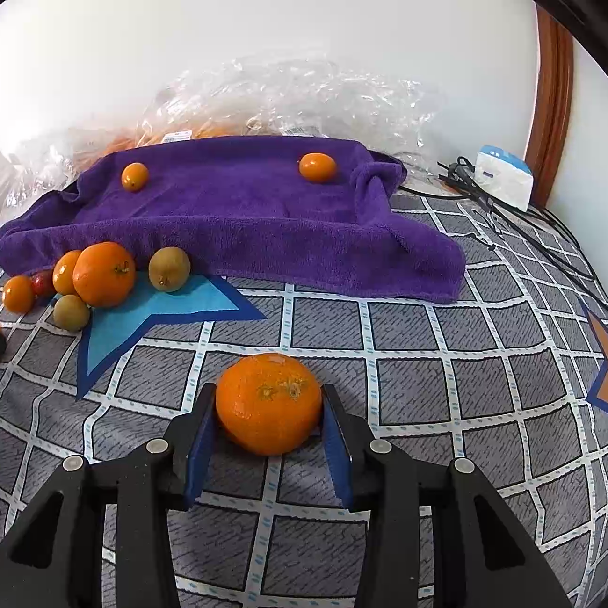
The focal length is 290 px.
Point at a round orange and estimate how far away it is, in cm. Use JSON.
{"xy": [269, 400], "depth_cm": 9.7}
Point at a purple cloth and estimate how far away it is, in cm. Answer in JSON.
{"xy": [233, 201], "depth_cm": 23.7}
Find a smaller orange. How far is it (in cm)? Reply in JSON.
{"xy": [64, 269], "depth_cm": 15.9}
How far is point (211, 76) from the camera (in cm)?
30.8
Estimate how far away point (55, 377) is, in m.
0.131
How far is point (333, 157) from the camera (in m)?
0.274
